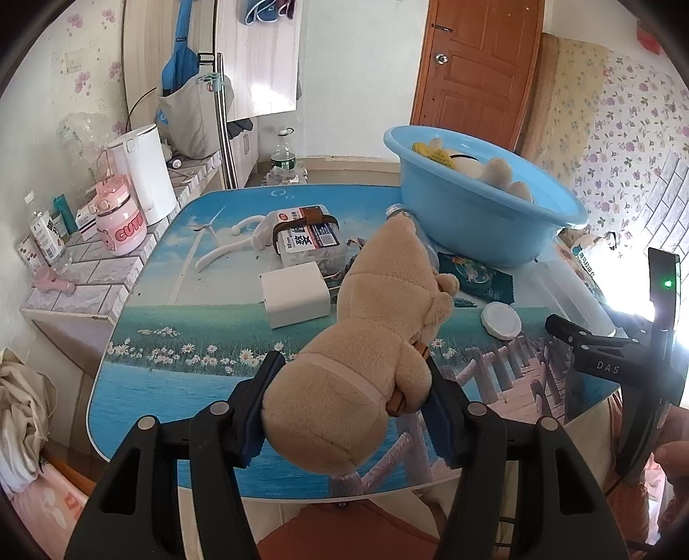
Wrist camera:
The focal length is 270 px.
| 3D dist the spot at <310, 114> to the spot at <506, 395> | 169.5 cm |
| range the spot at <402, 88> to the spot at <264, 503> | 182.4 cm |
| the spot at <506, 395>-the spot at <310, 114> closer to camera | the spot at <506, 395> |
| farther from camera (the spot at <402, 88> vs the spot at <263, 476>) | the spot at <402, 88> |
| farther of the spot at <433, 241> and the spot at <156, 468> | the spot at <433, 241> |
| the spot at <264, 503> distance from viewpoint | 10.7 cm |
